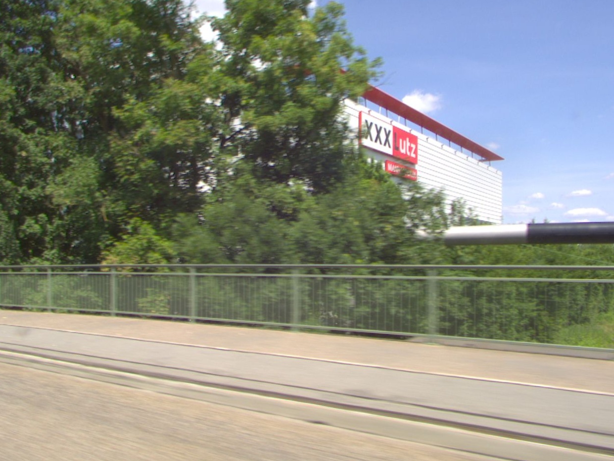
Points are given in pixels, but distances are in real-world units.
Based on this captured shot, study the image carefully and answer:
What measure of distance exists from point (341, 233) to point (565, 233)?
541 inches

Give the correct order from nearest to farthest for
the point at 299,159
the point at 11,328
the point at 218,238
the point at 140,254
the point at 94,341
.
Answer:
the point at 94,341 < the point at 11,328 < the point at 218,238 < the point at 140,254 < the point at 299,159

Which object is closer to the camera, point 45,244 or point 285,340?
point 285,340

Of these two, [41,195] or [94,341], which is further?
[41,195]

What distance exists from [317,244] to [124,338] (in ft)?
19.8

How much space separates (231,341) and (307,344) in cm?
120

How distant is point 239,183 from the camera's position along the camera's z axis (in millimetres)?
14229

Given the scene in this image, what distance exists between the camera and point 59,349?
679cm

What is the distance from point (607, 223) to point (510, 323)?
31.7 feet

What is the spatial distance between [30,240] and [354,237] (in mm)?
12549

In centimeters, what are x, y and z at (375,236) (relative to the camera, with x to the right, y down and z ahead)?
(183, 17, 1331)

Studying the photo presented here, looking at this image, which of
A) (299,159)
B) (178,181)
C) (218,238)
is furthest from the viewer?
(178,181)

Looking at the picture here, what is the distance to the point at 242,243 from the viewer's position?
11.9m

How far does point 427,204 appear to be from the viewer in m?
14.3

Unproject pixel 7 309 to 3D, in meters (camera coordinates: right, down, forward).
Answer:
(-8.09, 2.03, 12.42)

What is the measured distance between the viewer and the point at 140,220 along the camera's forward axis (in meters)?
16.7

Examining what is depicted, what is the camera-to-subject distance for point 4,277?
48.2ft

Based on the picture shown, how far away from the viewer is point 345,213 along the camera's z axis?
13548 millimetres

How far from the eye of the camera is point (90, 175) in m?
15.0

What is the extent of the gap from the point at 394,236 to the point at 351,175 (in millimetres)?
3153

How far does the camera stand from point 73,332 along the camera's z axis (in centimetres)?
827

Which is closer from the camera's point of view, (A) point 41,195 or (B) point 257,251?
(B) point 257,251

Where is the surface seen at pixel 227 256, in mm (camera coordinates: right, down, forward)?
(-2003, 621, 12035)
